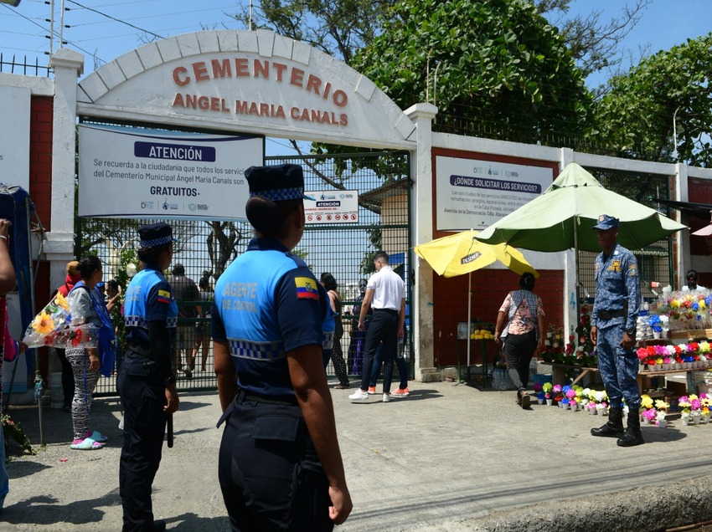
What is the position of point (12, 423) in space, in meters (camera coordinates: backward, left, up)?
(-5.50, 3.00, -1.38)

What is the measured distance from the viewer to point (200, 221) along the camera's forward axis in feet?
30.8

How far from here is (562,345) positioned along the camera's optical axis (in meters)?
9.27

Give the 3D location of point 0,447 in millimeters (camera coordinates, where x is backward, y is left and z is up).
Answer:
(-4141, 2338, -1192)

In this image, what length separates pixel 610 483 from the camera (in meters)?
4.71

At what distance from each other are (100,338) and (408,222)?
574 centimetres

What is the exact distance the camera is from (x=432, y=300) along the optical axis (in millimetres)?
10594

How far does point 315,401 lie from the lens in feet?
6.98

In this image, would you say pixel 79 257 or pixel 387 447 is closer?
pixel 387 447

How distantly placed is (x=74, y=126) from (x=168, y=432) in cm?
589

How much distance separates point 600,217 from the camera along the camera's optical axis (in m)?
6.58

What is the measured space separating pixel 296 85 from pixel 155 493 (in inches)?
275

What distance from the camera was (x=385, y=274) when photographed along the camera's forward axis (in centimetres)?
862

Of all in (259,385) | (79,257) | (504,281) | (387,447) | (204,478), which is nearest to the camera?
(259,385)

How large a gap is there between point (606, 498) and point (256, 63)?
7.91 meters

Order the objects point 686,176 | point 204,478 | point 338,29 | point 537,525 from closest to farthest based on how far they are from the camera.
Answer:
point 537,525 < point 204,478 < point 686,176 < point 338,29

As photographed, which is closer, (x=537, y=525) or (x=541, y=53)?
(x=537, y=525)

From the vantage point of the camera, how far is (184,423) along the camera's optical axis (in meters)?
7.30

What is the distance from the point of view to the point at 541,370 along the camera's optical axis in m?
11.7

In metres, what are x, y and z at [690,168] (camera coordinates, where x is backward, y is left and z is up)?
(-13.91, -7.39, 2.16)

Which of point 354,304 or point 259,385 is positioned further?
point 354,304

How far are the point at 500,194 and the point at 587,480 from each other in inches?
284

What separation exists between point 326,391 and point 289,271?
1.42ft
